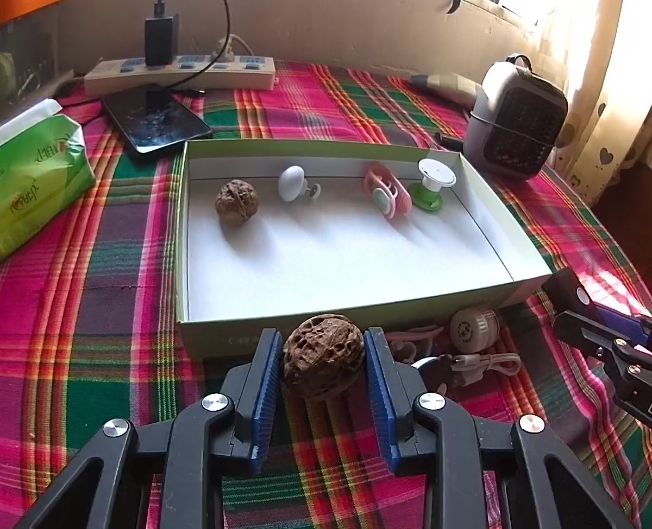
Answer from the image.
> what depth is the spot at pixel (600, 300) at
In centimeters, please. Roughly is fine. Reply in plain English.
The camera sees the spot at pixel (600, 300) at a depth of 25 cm.
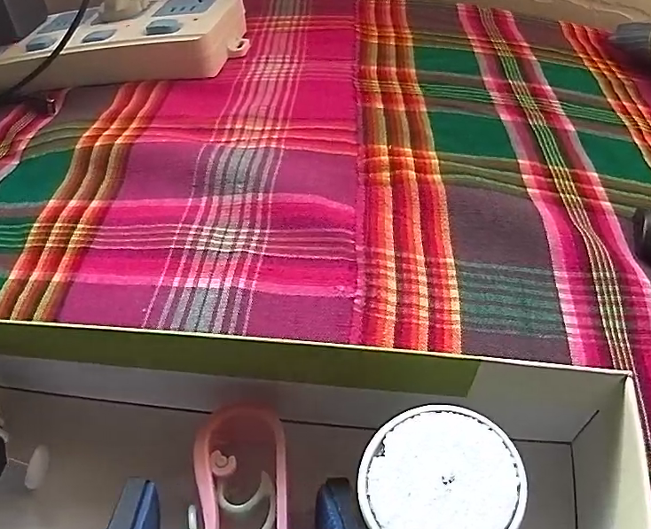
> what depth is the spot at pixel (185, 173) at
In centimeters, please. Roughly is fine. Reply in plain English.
The camera sees the spot at pixel (185, 173) at a depth of 21 cm.
